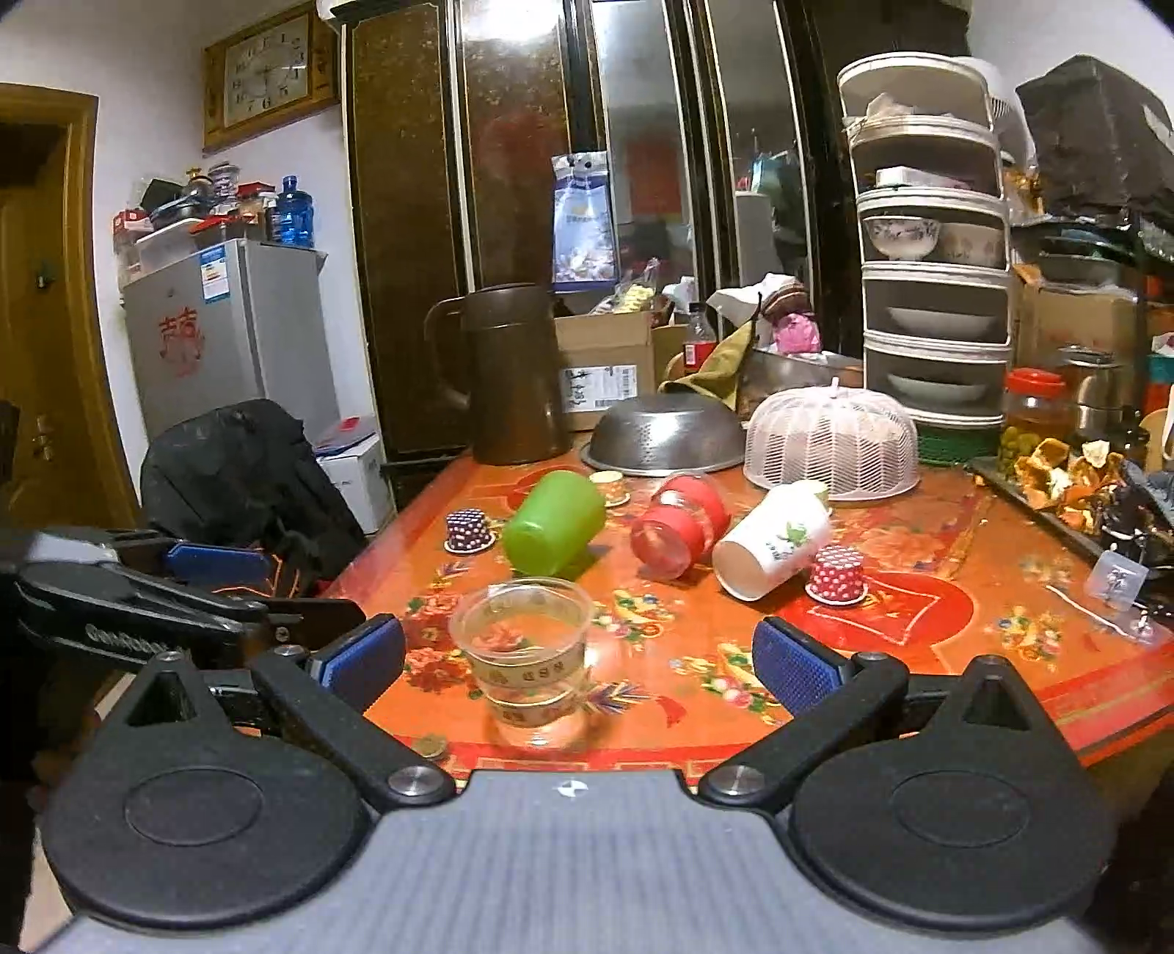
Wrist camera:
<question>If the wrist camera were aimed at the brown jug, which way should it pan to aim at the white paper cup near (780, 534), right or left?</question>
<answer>right</answer>
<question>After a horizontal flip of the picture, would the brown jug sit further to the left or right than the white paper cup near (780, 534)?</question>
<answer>right</answer>
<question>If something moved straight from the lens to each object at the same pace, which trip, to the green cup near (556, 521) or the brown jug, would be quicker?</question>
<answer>the green cup</answer>
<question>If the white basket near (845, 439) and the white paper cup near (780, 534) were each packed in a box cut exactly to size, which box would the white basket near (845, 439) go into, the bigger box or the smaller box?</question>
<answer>the bigger box</answer>
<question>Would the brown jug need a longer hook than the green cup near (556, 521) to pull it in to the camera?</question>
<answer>yes</answer>
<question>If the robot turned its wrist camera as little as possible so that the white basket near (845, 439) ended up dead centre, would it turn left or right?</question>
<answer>right</answer>
